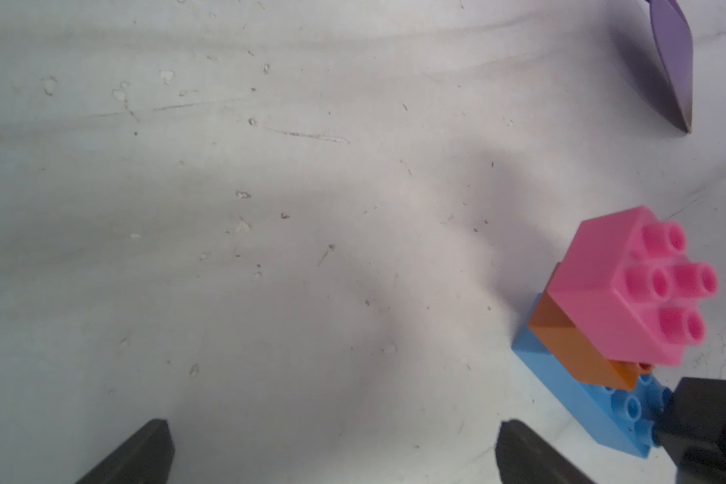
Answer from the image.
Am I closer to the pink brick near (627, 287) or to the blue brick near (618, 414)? The pink brick
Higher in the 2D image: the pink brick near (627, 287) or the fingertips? The pink brick near (627, 287)
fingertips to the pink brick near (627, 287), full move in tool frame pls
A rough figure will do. 8 centimetres to the right, 4 centimetres up, 1 centimetre forward
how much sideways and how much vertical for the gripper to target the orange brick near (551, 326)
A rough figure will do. 7 centimetres to the right; 1 centimetre up
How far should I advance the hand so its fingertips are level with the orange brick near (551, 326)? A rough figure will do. Around 3 centimetres
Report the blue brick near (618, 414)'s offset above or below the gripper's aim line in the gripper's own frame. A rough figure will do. 3 centimetres down
